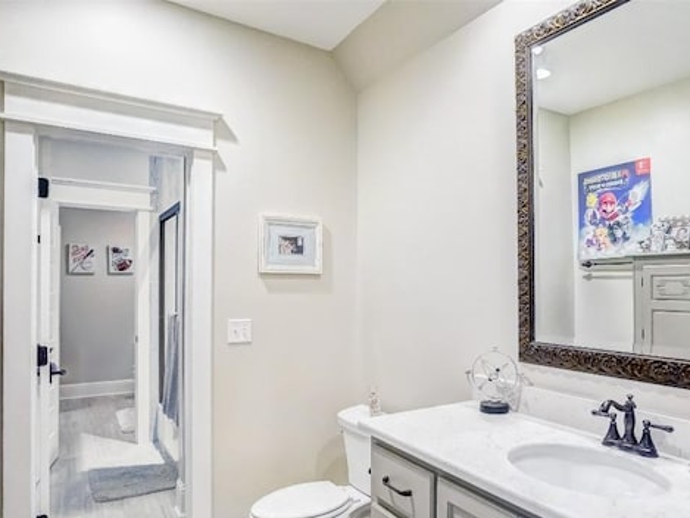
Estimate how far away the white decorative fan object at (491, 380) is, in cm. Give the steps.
Edge pixels: (492, 348), (492, 411)
True span ≈ 24.1 cm
Apparent span = 411 - 348 = 63 px
Focal length ≈ 510 px
Depth = focal length * true span / apparent span = 510 * 24.1 / 63 = 195.1 cm
